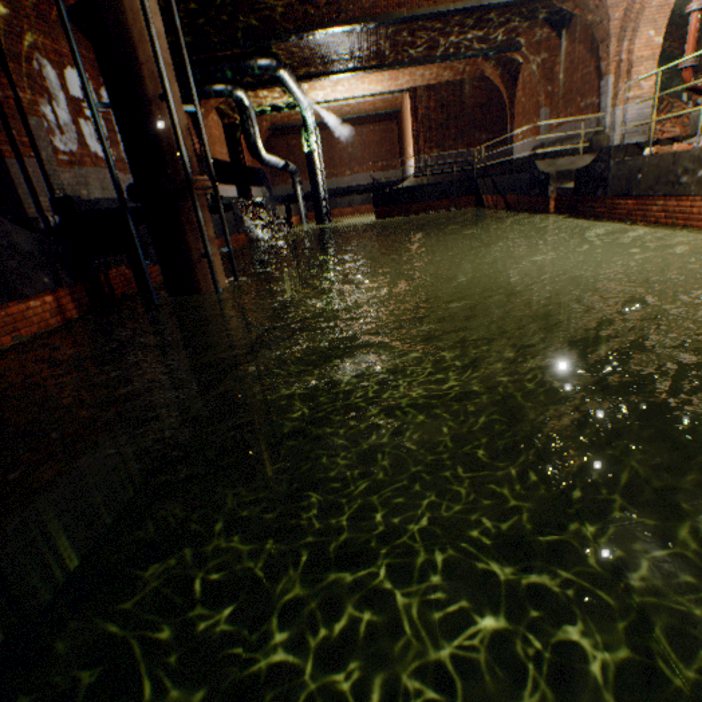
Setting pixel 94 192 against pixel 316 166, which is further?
pixel 316 166

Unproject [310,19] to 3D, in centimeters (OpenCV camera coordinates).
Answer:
(-109, -895, 1239)

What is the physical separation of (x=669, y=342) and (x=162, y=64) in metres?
9.24

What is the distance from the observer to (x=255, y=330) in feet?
51.2

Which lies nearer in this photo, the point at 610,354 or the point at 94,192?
the point at 610,354

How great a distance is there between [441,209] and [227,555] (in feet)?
61.9

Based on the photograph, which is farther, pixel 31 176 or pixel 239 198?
pixel 239 198

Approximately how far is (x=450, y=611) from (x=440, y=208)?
62.7ft

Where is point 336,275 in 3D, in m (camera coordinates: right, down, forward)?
(-0.76, -4.20, 24.62)

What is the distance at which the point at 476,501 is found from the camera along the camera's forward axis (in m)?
7.54

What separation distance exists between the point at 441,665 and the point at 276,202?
28.4 m

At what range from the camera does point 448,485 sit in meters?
8.11

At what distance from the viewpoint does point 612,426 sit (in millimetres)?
8179

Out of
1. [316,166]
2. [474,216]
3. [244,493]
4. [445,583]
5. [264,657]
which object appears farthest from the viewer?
[316,166]

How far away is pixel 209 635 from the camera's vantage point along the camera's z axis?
543cm

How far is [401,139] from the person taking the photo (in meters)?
29.0

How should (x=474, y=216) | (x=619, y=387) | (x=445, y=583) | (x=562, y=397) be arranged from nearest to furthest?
1. (x=445, y=583)
2. (x=619, y=387)
3. (x=562, y=397)
4. (x=474, y=216)

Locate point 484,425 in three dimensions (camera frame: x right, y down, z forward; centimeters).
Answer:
(313, 176, 984)

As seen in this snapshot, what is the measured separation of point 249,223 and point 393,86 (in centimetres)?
1098

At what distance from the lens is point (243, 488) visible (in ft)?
27.3

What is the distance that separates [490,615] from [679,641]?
2.08 m

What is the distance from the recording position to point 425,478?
331 inches

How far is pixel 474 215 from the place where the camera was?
69.9 feet
